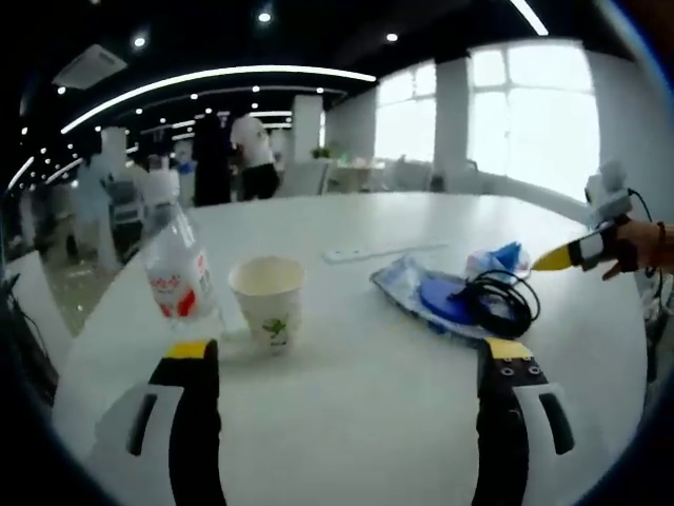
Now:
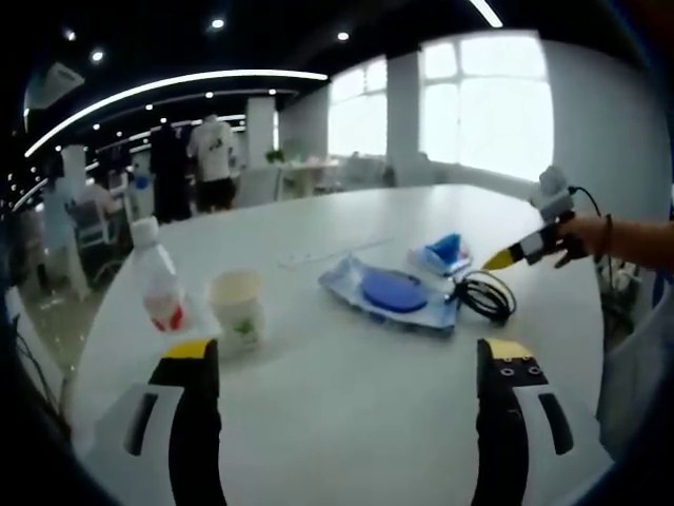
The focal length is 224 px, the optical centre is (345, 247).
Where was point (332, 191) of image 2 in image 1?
[378, 191]
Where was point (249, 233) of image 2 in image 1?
[290, 222]
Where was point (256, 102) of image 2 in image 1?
[303, 100]
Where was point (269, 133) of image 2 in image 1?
[315, 131]
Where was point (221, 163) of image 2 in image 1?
[266, 156]
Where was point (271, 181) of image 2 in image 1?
[316, 178]
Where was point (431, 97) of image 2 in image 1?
[479, 105]
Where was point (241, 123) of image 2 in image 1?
[288, 120]
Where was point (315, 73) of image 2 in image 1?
[363, 74]
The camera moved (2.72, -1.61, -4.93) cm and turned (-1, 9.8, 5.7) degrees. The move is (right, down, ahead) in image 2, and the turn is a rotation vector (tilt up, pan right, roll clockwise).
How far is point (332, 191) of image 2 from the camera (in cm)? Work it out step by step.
In image 1: (378, 191)
Lens distortion: small
With the camera's turn undone = (378, 191) rotated by (1, -9.8, -5.7) degrees = (334, 186)
Shift in y = 186 − 191 = -5 px, too small to triangulate
Estimated depth ≈ 265.6 cm
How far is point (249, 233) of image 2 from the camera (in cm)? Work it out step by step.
In image 1: (290, 222)
Lens distortion: too large to triangulate
Estimated depth ≈ 60.1 cm
